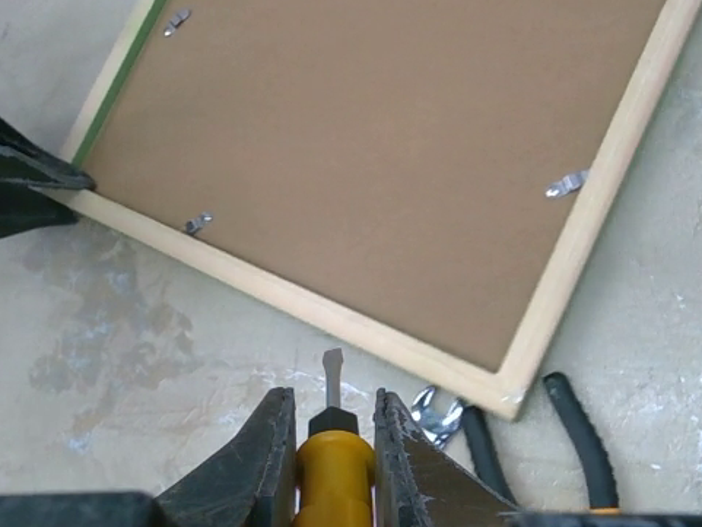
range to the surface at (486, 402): 284 mm.
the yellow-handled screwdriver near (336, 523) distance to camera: 101 mm.
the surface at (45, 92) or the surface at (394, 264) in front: The surface at (394, 264).
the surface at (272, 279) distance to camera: 339 mm.
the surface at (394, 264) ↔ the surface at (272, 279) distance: 67 mm.
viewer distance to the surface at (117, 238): 407 mm.
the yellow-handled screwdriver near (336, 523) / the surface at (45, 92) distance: 466 mm.
